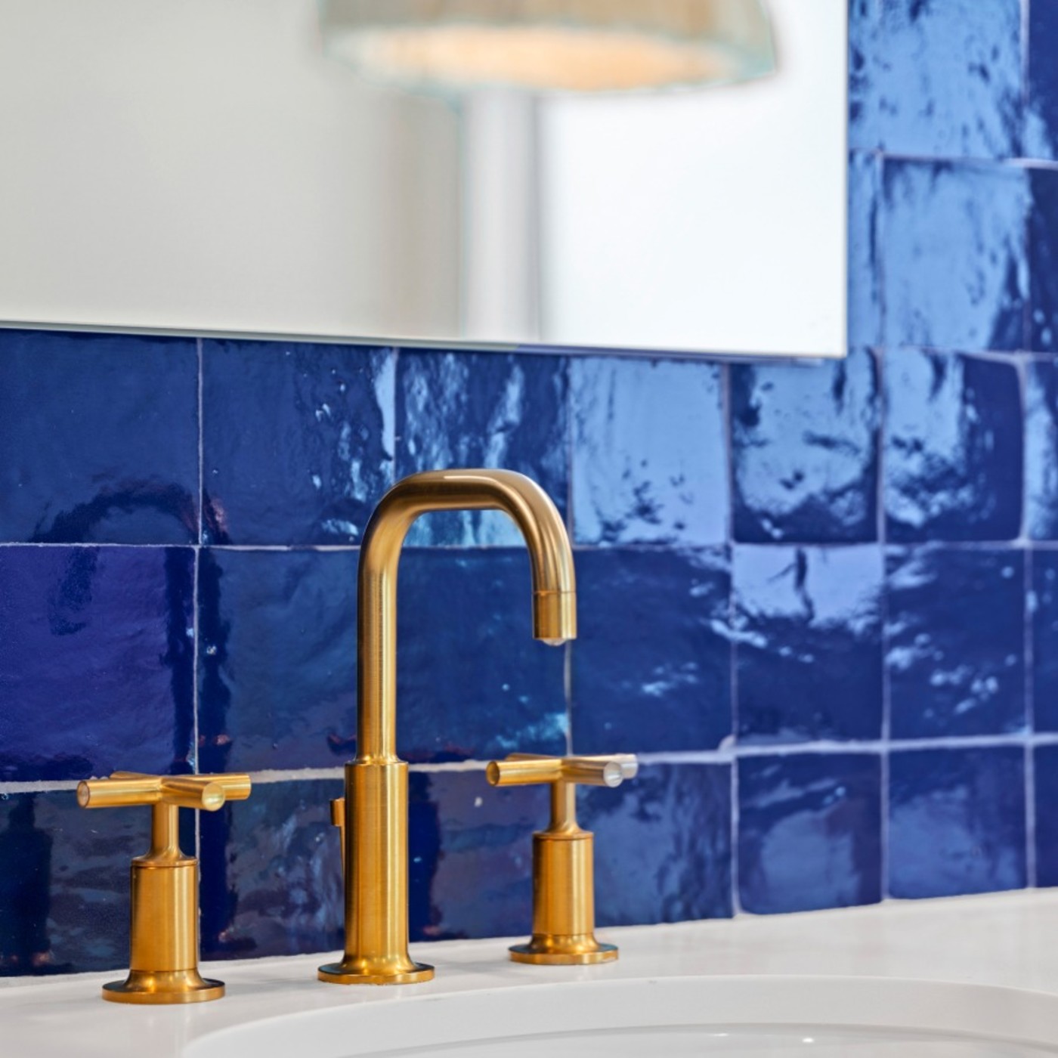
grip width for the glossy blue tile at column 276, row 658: 9.7 centimeters
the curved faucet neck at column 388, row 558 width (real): 9.7 centimeters
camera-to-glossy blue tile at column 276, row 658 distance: 119.7 centimeters
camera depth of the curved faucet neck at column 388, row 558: 113.7 centimeters
